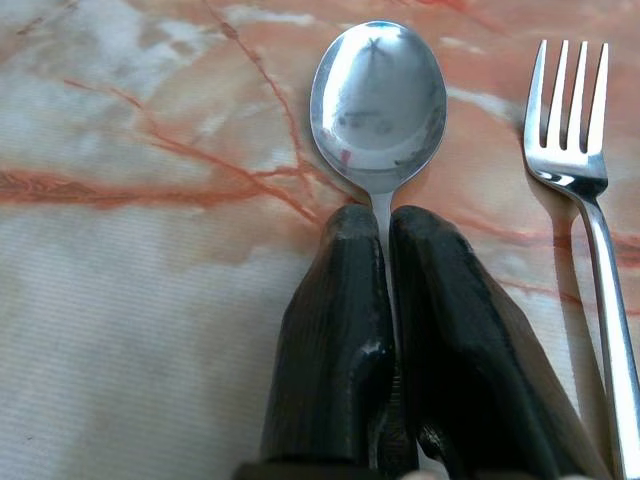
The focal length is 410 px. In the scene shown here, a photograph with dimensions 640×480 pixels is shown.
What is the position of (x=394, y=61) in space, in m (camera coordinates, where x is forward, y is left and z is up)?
(0.137, -0.026, 0.058)

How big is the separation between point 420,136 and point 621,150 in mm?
59

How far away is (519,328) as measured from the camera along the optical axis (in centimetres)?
7.4

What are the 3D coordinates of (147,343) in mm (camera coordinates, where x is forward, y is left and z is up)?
(90, 38, -25)

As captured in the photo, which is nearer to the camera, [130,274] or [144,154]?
[130,274]

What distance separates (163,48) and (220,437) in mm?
136

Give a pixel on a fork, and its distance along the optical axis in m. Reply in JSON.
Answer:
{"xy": [574, 161], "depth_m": 0.116}

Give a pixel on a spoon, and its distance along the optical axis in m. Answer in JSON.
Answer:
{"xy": [378, 94], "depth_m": 0.135}

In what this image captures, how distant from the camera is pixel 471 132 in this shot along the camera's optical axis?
122mm

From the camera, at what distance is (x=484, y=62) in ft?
0.461

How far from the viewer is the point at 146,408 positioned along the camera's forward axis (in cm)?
8.3

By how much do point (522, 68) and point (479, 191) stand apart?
0.060 metres

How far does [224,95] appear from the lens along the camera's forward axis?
136 millimetres

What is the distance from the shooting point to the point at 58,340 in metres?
0.091

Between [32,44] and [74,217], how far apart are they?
9.0 cm

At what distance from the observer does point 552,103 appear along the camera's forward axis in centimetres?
12.7

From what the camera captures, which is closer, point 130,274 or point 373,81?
point 130,274

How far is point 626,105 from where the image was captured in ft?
0.424

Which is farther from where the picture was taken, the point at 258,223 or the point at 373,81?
the point at 373,81
